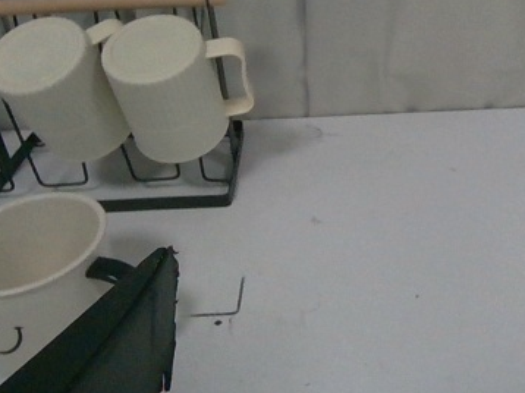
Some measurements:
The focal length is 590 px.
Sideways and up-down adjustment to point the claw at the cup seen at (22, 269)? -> 226 mm to the left, then 214 mm down
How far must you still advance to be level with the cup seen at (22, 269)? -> 212 mm
